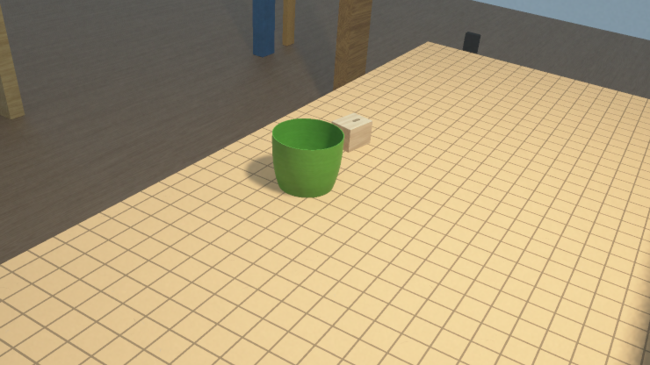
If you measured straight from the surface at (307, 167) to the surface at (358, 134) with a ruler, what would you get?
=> 22 cm
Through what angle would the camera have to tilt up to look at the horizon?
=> 31°
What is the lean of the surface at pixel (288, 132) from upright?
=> 2°
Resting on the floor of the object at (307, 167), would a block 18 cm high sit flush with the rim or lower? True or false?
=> false
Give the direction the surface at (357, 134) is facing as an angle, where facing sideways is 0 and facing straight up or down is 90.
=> 0°
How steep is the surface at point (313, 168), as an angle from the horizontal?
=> 87°
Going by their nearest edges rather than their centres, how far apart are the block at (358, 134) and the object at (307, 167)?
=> 9 cm
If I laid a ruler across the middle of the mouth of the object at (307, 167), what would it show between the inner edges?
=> 11 cm
